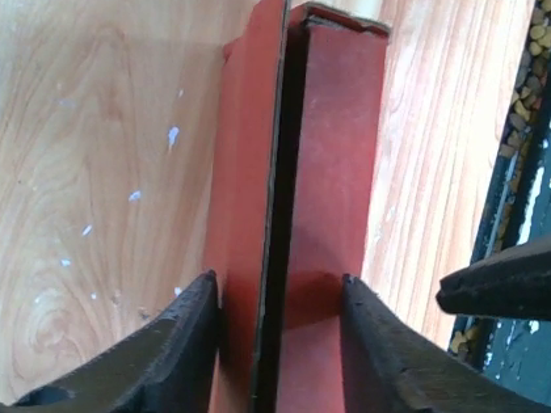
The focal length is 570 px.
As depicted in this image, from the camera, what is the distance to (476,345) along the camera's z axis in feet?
0.86

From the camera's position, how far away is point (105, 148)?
0.21 meters

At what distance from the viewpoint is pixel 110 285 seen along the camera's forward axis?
0.21 m

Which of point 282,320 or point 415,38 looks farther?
point 415,38

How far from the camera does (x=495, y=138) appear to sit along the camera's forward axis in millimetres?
246

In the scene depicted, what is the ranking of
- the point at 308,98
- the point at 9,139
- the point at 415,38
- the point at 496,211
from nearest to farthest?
the point at 308,98, the point at 9,139, the point at 415,38, the point at 496,211

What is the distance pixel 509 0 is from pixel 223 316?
0.615 ft

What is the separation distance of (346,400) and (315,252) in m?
0.04

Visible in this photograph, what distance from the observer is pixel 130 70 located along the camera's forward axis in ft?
0.67

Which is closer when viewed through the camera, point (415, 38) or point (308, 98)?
point (308, 98)

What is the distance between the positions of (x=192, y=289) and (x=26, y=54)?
11.8 cm

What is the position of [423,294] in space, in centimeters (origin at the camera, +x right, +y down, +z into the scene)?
(6.4, 3.8, 24.6)

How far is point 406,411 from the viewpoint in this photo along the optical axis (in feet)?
0.23

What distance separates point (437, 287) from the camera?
247 millimetres

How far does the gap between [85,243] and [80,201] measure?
0.051 feet

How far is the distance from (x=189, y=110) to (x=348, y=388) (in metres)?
0.13

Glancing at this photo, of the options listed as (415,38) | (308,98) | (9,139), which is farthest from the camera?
(415,38)

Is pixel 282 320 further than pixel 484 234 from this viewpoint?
No

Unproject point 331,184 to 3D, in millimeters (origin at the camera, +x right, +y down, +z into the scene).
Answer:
(14, -5, 138)

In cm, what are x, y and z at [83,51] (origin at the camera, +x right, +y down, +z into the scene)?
(-6.7, -5.4, 20.0)

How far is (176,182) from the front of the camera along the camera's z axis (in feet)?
0.70

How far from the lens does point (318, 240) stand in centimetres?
13.8

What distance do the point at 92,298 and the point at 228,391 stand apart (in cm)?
9.3
